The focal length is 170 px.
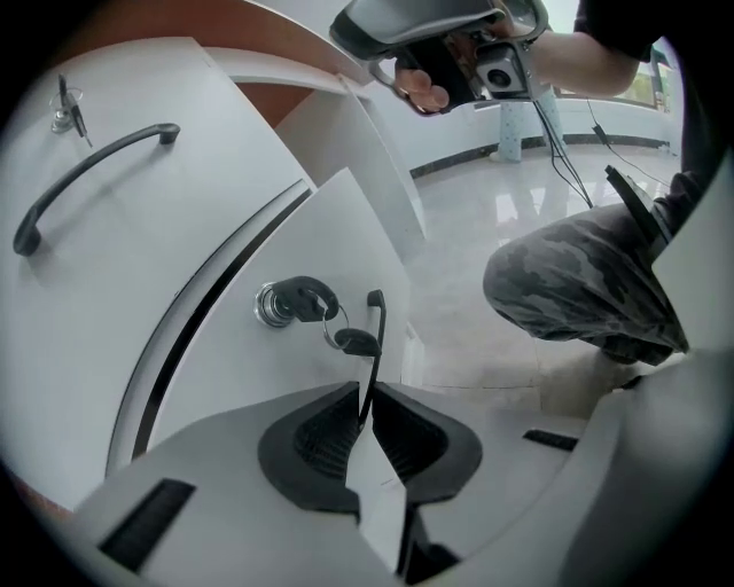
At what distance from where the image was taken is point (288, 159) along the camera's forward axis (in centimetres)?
16.1

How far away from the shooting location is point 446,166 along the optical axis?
4.206 feet

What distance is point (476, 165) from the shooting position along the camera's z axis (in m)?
1.08

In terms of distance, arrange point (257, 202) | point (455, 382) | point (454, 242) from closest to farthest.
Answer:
point (257, 202), point (455, 382), point (454, 242)

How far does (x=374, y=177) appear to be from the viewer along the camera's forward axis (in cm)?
59.4

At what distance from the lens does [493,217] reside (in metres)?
0.66

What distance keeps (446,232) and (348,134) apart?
1.932 ft

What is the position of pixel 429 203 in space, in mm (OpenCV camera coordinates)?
(406, -595, 1014)

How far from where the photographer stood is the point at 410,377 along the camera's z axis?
0.39m

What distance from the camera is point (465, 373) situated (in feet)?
1.27

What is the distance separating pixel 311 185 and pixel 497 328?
1.738ft

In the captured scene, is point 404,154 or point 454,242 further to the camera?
point 404,154

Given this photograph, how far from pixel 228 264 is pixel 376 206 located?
70.1 centimetres

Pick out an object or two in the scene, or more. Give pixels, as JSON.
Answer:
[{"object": "key", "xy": [354, 341]}, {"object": "round lock", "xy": [275, 305]}]

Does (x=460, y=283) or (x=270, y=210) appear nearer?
(x=270, y=210)

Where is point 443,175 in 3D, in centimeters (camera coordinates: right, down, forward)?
(63.5, -99.2, 121.0)

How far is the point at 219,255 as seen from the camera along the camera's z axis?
0.10 meters

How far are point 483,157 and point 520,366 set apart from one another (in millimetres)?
1710
